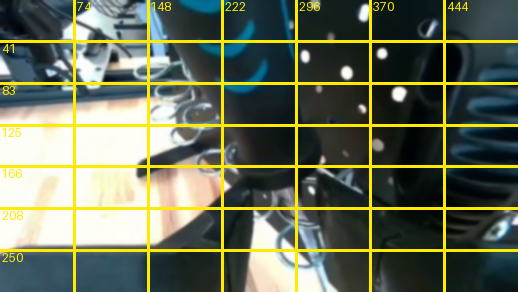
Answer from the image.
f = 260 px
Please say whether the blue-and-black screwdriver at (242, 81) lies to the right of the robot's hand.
no
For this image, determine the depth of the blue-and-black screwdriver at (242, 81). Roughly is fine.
0.07 m
